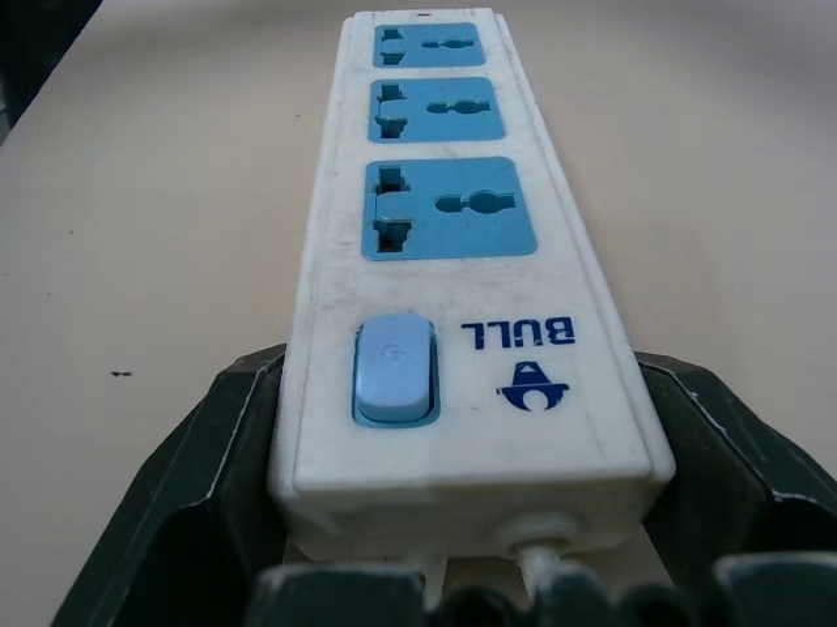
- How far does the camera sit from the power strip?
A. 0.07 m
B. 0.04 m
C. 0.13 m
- A. 0.07 m
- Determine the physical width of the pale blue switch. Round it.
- 0.01 m
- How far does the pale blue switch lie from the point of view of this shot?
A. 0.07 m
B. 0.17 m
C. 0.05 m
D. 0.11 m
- A. 0.07 m
